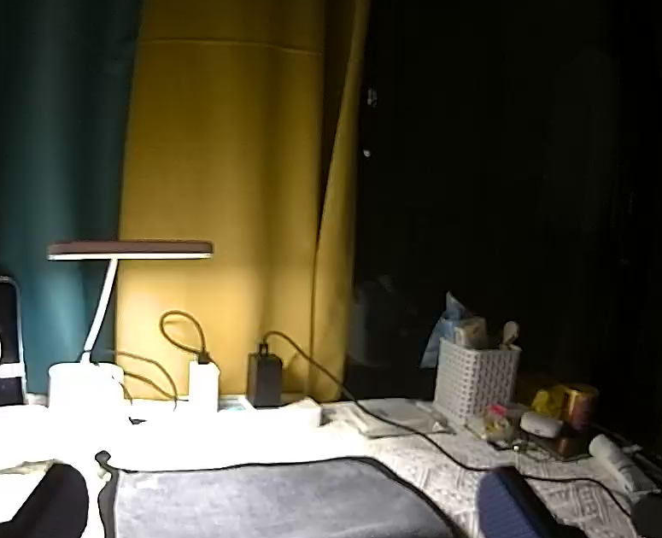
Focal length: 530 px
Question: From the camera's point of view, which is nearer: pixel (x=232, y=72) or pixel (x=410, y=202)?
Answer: pixel (x=232, y=72)

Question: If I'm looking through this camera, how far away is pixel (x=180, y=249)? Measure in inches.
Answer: 18.3 inches

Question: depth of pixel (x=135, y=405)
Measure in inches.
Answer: 25.7 inches

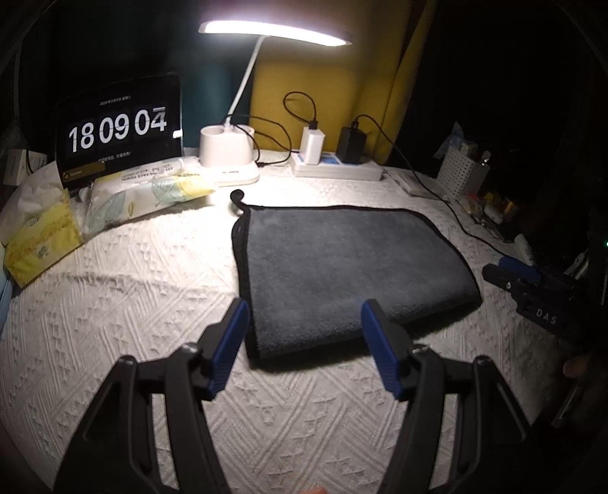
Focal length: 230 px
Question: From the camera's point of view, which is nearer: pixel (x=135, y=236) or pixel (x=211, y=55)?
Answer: pixel (x=135, y=236)

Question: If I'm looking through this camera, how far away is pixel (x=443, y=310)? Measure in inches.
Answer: 8.8 inches

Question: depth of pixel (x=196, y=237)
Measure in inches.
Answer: 9.8 inches

